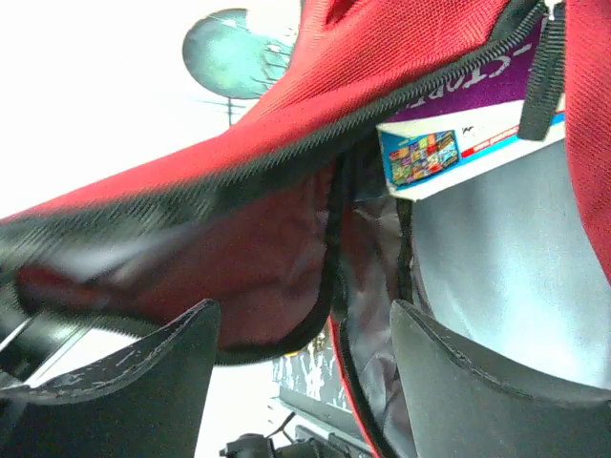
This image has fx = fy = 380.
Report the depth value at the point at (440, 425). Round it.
It's roughly 10 cm from the lens.
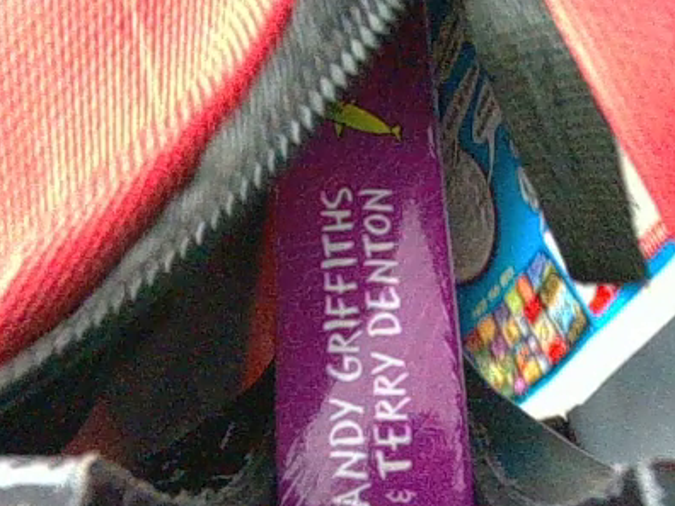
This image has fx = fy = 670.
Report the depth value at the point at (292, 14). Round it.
It's roughly 8 cm from the lens.
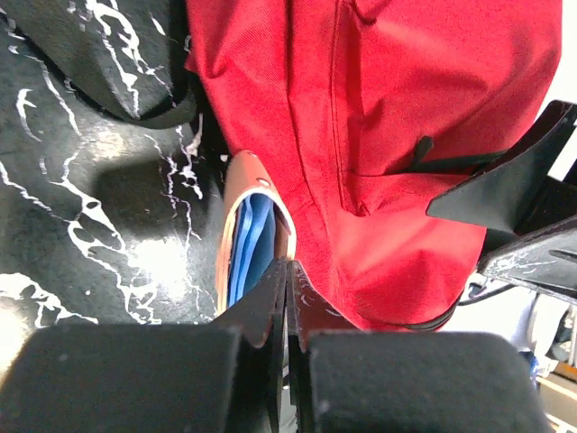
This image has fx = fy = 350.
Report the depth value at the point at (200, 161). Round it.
It's roughly 26 cm from the lens.
